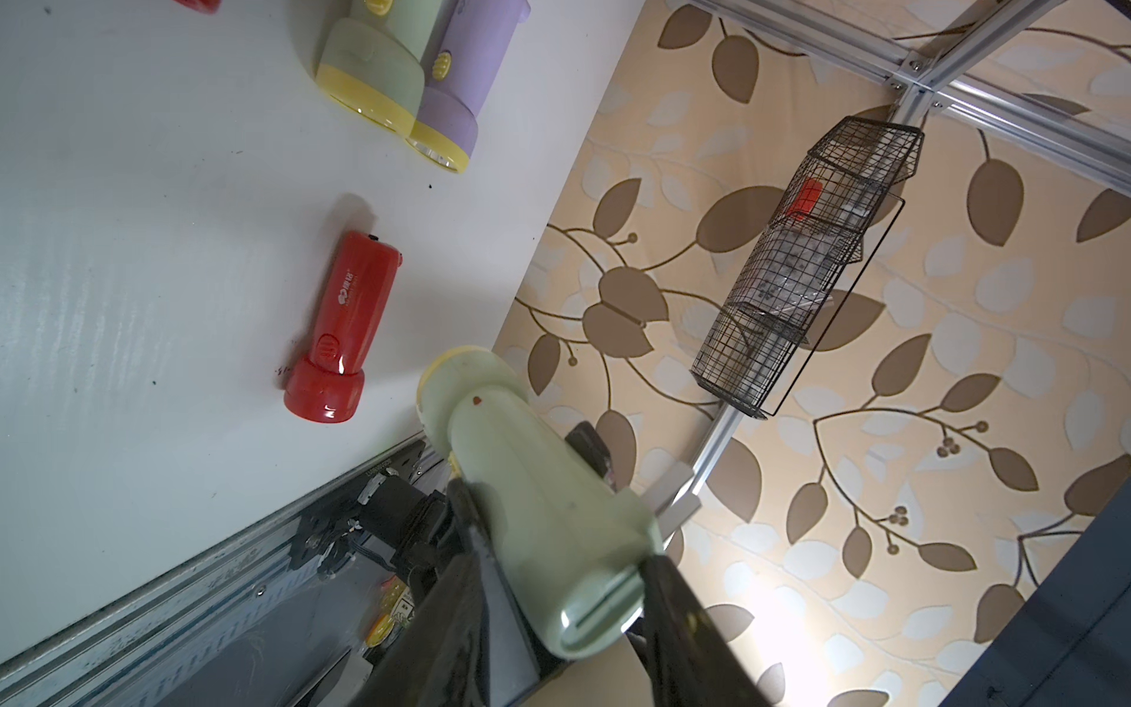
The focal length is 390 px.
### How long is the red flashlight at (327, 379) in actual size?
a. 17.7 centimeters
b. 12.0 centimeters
b

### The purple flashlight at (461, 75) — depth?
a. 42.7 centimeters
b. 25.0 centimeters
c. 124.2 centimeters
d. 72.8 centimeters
b

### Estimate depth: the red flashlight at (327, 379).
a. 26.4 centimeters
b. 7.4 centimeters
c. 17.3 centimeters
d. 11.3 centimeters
a

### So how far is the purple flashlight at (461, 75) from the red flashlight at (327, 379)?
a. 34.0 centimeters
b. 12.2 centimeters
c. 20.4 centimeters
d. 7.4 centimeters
c

